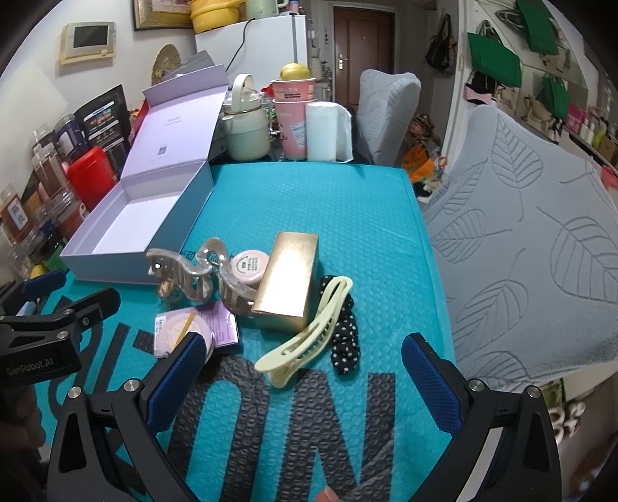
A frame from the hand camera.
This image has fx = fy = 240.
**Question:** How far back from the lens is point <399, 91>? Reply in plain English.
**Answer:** The range from the camera to point <399, 91> is 38.6 centimeters.

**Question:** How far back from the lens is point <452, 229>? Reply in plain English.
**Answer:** The range from the camera to point <452, 229> is 34.1 centimeters.

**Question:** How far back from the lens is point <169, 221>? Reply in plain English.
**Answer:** The range from the camera to point <169, 221> is 26.6 centimeters.

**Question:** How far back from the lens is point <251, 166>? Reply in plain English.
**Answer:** The range from the camera to point <251, 166> is 42.4 centimeters.

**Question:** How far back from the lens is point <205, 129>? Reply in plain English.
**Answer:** The range from the camera to point <205, 129> is 36.9 centimeters.

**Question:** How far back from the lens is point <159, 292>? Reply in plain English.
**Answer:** The range from the camera to point <159, 292> is 21.8 centimeters.

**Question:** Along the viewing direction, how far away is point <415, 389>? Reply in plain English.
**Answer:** The camera depth at point <415, 389> is 16.8 centimeters.

